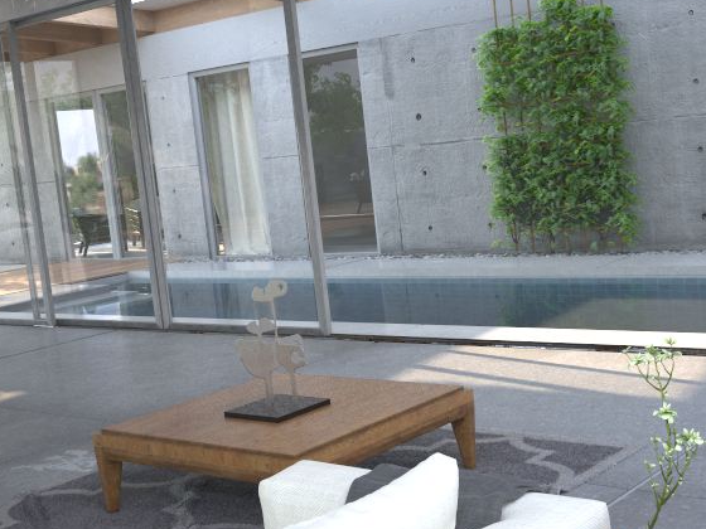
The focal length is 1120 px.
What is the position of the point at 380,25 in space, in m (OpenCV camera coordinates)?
(0.31, -2.68, 12.53)

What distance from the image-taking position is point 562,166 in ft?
36.2

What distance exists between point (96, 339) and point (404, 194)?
4662mm

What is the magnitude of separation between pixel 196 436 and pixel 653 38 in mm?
7691

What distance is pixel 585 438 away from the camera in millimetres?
4758

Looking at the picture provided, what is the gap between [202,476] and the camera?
4832mm

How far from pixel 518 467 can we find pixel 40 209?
6.81 metres

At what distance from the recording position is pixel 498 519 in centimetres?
247

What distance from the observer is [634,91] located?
1066 centimetres

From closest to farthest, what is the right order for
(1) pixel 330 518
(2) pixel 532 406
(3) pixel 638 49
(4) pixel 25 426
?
1. (1) pixel 330 518
2. (2) pixel 532 406
3. (4) pixel 25 426
4. (3) pixel 638 49

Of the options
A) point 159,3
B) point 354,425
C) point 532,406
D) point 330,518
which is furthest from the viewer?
point 159,3

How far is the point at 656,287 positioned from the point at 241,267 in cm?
335

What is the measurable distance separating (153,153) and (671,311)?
4.21 meters

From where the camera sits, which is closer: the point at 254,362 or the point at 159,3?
the point at 254,362

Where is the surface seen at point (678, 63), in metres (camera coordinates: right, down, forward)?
(3.03, -1.87, 10.34)

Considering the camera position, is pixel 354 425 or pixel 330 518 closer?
pixel 330 518

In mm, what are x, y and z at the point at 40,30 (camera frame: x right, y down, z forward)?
(-2705, -2029, 9750)

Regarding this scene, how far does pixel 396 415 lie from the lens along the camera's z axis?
13.7ft

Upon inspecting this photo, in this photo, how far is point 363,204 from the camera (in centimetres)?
1319

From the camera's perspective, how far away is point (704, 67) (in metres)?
10.2

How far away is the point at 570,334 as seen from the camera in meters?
7.16

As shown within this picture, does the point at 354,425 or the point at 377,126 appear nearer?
the point at 354,425

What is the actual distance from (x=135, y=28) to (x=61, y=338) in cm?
264
